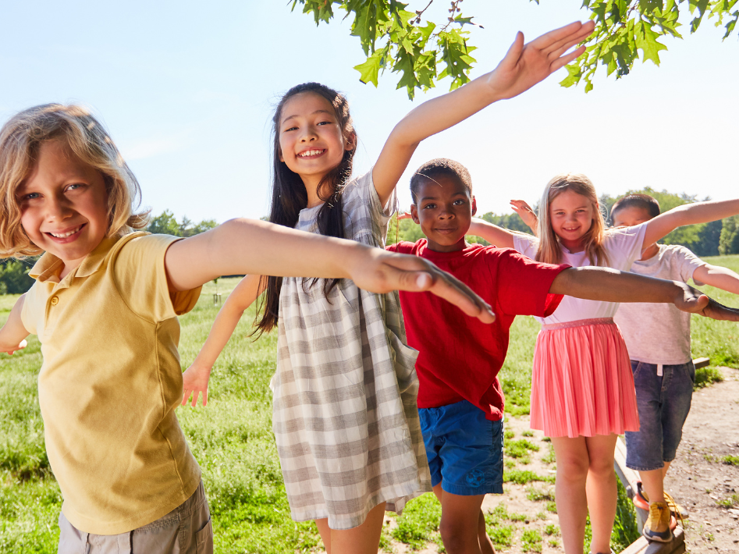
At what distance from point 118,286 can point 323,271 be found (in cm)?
77

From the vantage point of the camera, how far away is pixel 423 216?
2487 millimetres

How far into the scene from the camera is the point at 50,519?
4.29 metres

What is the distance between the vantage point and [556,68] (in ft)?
5.24

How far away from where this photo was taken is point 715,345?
10110mm

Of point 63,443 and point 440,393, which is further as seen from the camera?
point 440,393

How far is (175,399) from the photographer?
1707mm

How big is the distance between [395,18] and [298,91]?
1.46 meters

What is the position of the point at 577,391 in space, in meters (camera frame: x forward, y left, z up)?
(3.02, -1.14, -0.63)

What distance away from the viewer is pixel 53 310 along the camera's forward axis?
1.64 metres

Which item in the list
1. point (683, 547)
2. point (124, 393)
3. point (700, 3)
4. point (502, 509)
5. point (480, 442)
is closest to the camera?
point (124, 393)

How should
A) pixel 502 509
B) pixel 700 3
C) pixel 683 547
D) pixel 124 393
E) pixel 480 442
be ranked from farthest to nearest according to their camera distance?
pixel 502 509 > pixel 683 547 > pixel 700 3 > pixel 480 442 > pixel 124 393

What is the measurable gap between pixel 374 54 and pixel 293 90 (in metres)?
1.49

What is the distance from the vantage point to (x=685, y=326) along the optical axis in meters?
3.78

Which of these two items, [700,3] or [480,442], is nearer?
[480,442]

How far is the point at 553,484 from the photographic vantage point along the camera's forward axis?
15.2 feet

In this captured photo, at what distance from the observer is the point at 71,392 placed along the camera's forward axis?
1.57m

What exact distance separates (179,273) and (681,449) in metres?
5.30

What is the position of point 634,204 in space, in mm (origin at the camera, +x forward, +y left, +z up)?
(4115, -1983, 540)

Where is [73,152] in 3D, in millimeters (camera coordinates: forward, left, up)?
(1586, 870, 366)

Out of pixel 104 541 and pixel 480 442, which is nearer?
pixel 104 541

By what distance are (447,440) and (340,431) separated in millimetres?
836

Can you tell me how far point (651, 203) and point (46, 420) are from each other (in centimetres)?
406
